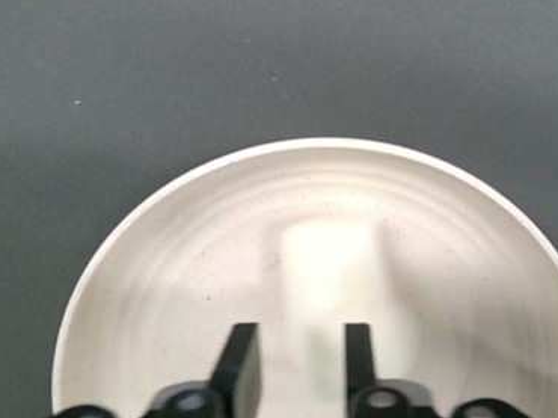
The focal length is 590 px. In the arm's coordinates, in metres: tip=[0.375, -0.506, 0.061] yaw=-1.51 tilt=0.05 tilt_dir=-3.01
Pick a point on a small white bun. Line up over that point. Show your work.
Small white bun: at (332, 260)
Spot straight below the gripper: (312, 302)
Offset right in the picture ≈ 0.008 m
Offset up in the picture ≈ 0.018 m
Picture right, in the arm's axes = (cos(yaw), sin(yaw)) = (cos(-1.51), sin(-1.51)) = (0.061, -0.998)
Picture up, in the arm's axes = (-sin(yaw), cos(yaw)) = (0.998, 0.061)
Move = offset right × picture right + offset up × picture up = 0.008 × (0.061, -0.998) + 0.018 × (0.998, 0.061) = (0.018, -0.007) m
Target = tip + move = (0.375, -0.506) + (0.018, -0.007) = (0.393, -0.513) m
Distance to move = √(0.018² + (-0.007)²) = 0.019 m
Lined up to begin with (within 0.02 m)? 0.019 < 0.02, so yes
